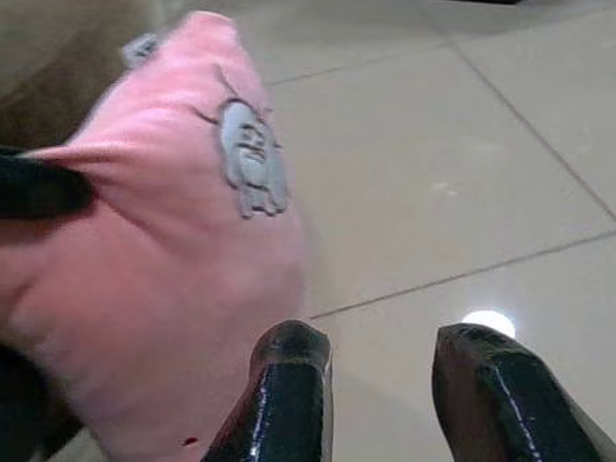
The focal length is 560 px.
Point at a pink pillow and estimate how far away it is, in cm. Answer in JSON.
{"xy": [144, 298], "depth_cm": 32.9}
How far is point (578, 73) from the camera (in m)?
0.900
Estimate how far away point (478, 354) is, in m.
0.079
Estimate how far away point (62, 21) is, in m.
0.411
